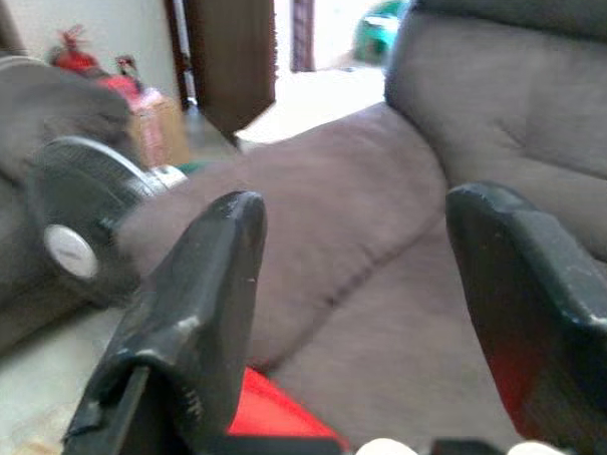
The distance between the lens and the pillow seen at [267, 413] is 42.5 centimeters.
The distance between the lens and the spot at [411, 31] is 80.5 centimeters.
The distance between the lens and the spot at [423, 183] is 73.5 centimeters.
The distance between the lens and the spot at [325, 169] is 61.9 centimeters.
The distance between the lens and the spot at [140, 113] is 114.3 centimeters.
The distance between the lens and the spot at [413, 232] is 69.2 centimeters.
